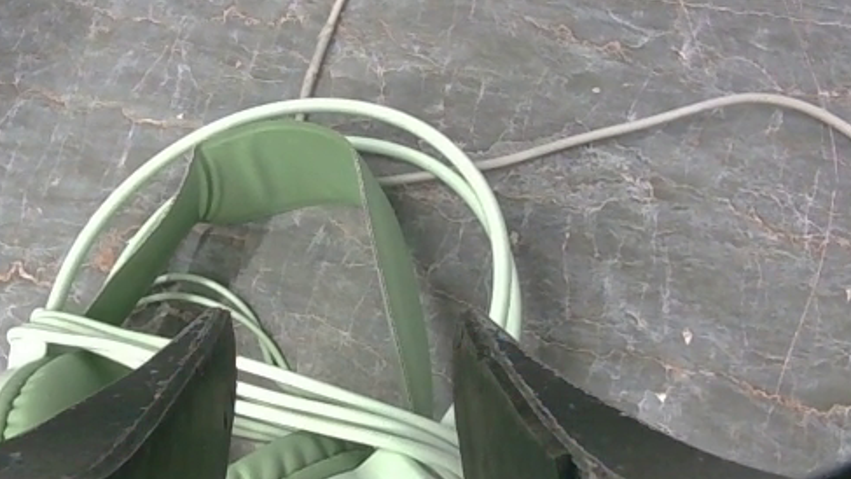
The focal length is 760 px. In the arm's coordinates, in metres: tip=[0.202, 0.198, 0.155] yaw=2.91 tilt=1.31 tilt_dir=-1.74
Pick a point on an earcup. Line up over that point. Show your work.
Earcup: pixel (306, 457)
Going straight down, the gripper lands at: (407, 400)
Error right in the image ≈ -0.026 m
Error up in the image ≈ -0.016 m
Image right, in the arm's axes = (cos(yaw), sin(yaw)) = (cos(2.91), sin(2.91)) = (-0.973, 0.230)
Image up, in the arm's axes = (-sin(yaw), cos(yaw)) = (-0.230, -0.973)
Move = error right * image right + error up * image up = -0.026 * (-0.973, 0.230) + (-0.016) * (-0.230, -0.973) = (0.029, 0.010) m
Target = tip + move = (0.202, 0.198) + (0.029, 0.010) = (0.231, 0.208) m
Length of the move = sqrt(0.029^2 + 0.010^2) = 0.031 m
Lined up to begin with (within 0.02 m)? 0.031 >= 0.02, so no
